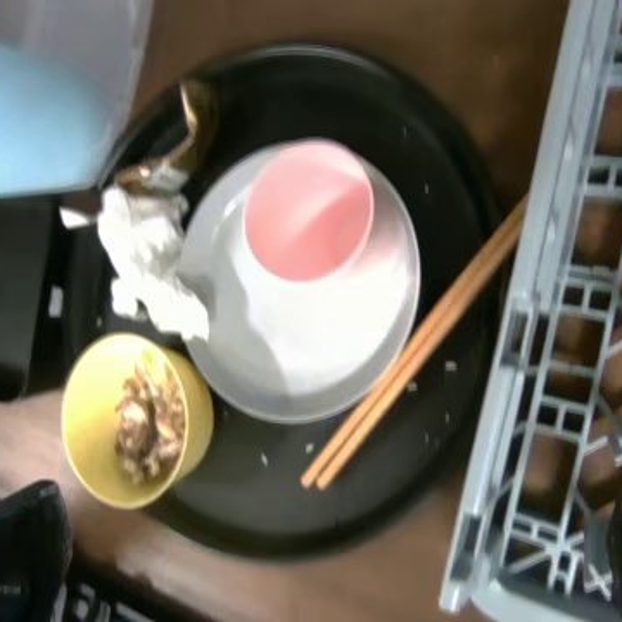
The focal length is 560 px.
need to line the fingers up with the bowl at pixel (106, 363), which way, left or right? Tell me briefly.
Looks like left.
Could you estimate how far the bowl at pixel (106, 363) is from the camera (centimetres)? Tell me briefly.
42.6 centimetres.
